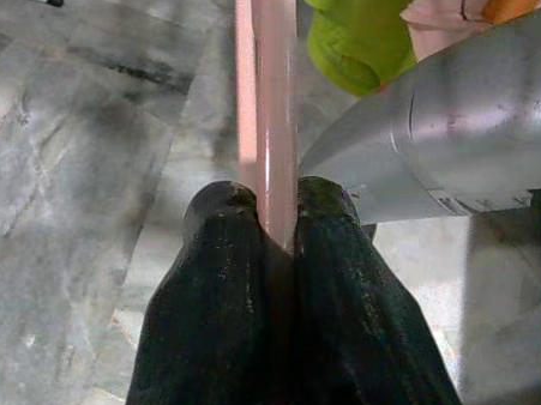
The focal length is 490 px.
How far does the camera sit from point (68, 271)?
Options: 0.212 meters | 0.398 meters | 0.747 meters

0.747 meters

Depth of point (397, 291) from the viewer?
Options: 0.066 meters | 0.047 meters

0.066 meters

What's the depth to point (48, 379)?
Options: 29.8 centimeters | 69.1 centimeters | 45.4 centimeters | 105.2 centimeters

69.1 centimeters

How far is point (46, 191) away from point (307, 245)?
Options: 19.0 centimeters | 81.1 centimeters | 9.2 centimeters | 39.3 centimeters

81.1 centimeters

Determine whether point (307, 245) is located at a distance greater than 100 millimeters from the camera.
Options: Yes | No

No

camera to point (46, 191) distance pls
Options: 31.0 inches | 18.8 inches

31.0 inches

